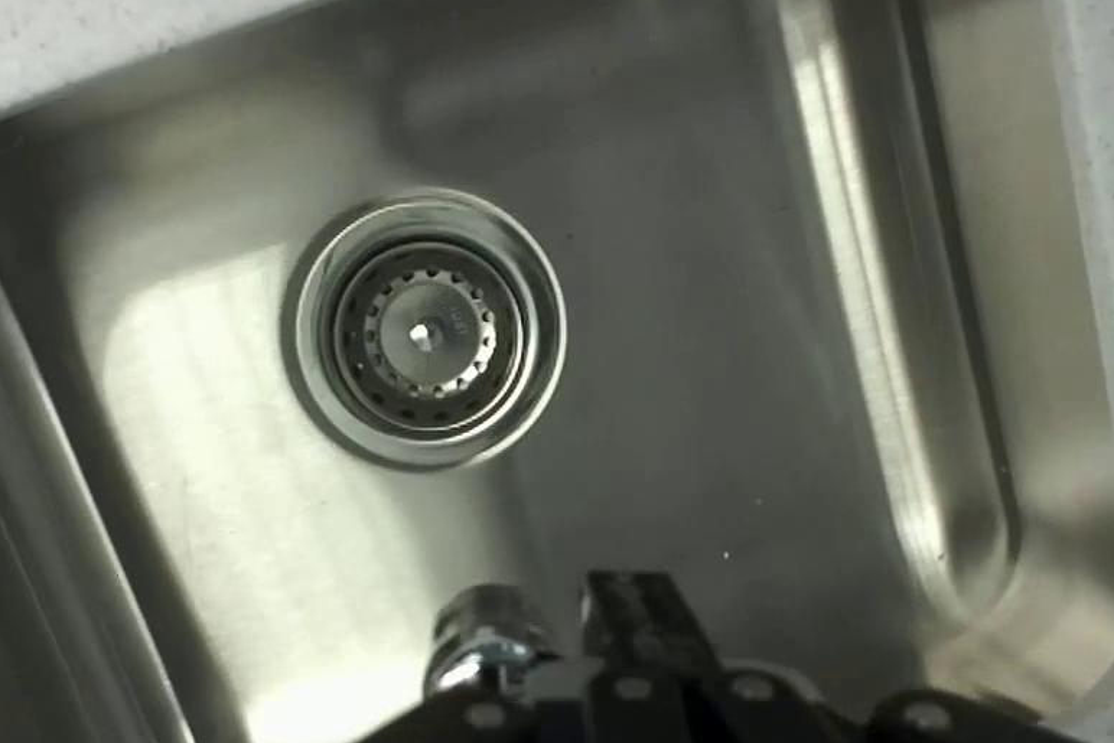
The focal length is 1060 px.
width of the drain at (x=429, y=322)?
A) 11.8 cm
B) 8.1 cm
A
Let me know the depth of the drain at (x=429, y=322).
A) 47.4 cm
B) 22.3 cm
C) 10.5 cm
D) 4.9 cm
A
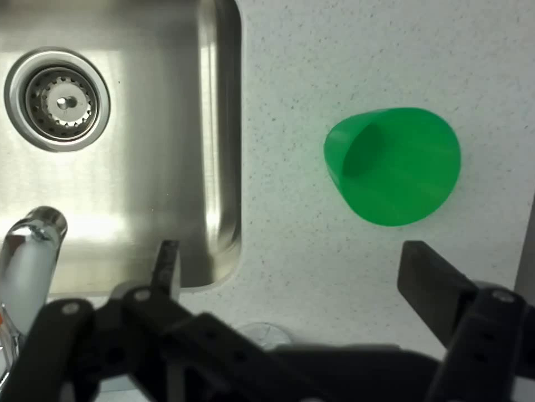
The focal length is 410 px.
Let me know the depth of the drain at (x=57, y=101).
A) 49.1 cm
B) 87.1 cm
A
